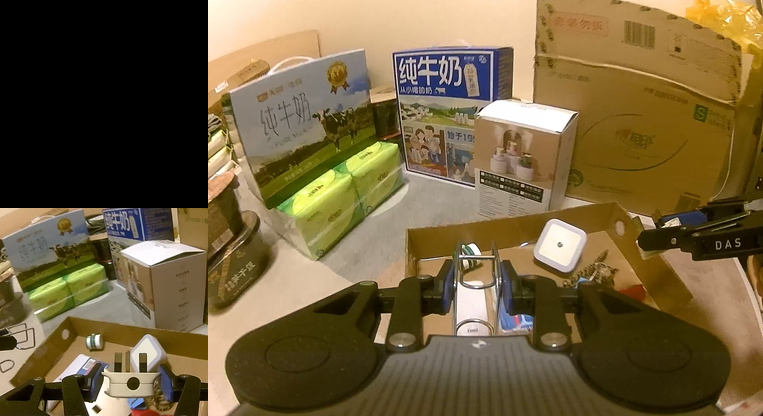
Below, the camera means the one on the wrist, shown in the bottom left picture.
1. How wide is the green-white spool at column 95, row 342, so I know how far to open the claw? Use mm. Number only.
40
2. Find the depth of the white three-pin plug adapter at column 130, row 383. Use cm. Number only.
12.4
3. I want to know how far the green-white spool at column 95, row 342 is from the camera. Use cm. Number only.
38.6
